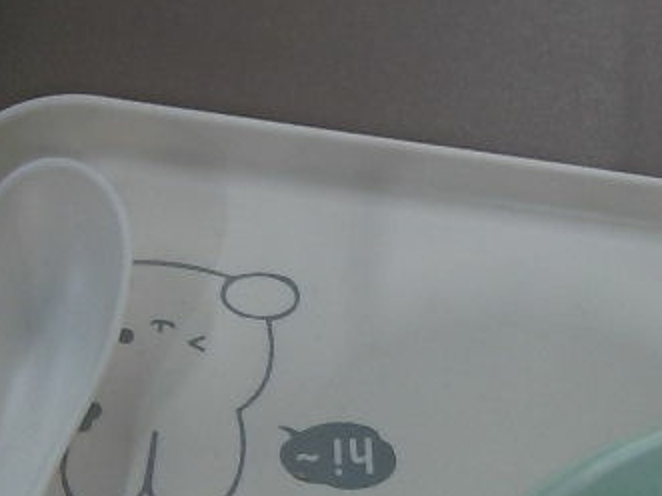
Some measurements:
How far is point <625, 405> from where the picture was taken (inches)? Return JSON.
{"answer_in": 9.4}
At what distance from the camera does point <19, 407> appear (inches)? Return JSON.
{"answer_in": 8.5}
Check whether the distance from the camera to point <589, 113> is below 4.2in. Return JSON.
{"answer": false}
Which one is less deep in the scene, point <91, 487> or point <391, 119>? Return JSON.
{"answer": "point <91, 487>"}
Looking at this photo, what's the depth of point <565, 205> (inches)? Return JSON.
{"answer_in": 9.9}
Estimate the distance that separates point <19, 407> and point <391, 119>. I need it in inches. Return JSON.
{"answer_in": 4.7}
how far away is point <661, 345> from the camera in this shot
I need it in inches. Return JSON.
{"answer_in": 9.6}
